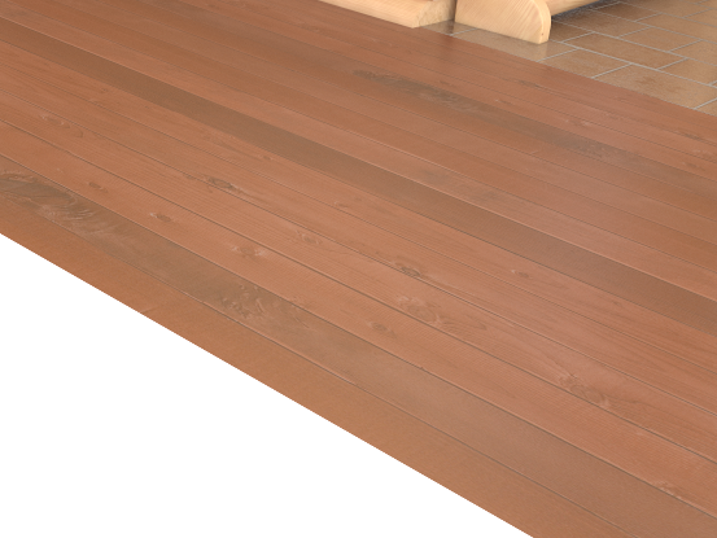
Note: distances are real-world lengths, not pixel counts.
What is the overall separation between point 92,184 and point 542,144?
5.80ft

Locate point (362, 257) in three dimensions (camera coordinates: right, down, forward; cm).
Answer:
(1, -3, 341)

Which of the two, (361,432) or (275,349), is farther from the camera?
(275,349)

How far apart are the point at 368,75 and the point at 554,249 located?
5.70 ft

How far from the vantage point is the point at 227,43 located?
5.27 metres

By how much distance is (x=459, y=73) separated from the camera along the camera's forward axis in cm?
522

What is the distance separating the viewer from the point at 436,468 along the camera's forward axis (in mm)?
2512

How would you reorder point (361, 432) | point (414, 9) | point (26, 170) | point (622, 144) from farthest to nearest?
point (414, 9), point (622, 144), point (26, 170), point (361, 432)

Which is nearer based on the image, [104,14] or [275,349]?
[275,349]

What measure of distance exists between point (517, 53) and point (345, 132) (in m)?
1.61

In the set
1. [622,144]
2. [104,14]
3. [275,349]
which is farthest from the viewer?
[104,14]

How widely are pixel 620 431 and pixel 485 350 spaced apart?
0.43m

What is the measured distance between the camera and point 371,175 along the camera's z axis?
3.99 m

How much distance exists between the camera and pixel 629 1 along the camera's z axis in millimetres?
6939

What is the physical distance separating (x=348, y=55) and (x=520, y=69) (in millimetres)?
815

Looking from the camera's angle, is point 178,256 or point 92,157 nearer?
point 178,256

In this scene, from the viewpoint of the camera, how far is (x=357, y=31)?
5684 mm

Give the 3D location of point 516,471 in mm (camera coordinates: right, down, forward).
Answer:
(347, 443, 2534)

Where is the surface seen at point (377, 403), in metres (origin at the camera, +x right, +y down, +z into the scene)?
(0.05, 0.32, 2.72)

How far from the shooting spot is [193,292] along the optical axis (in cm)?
311

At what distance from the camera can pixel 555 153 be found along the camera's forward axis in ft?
14.4

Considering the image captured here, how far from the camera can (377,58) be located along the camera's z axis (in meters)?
5.29

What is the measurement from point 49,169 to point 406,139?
1.35 meters
